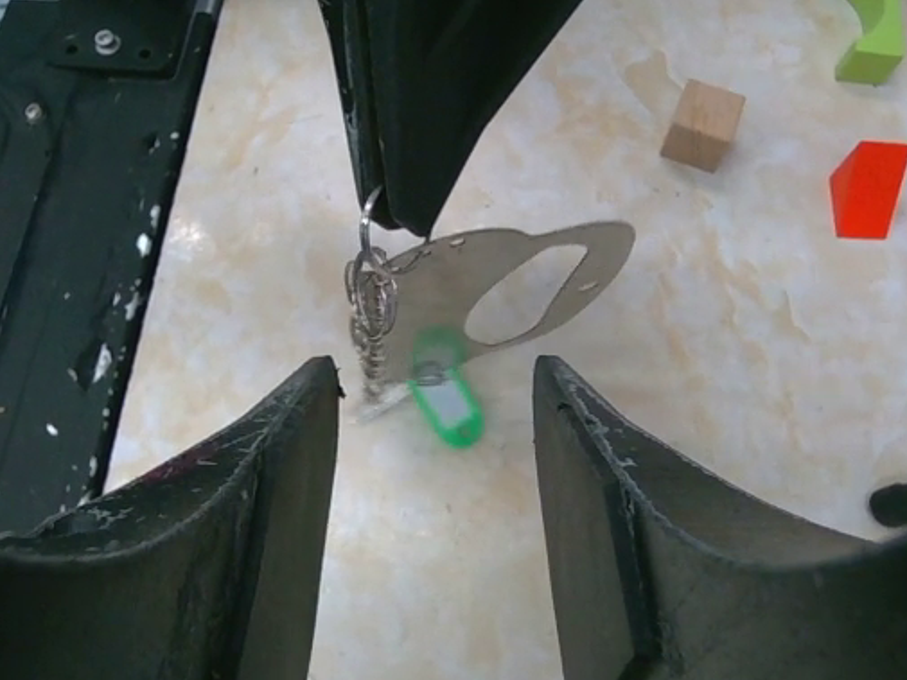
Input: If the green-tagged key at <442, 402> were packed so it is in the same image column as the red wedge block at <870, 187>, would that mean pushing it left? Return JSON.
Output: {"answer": "no"}
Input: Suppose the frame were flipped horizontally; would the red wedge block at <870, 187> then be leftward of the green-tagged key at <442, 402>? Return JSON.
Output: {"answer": "yes"}
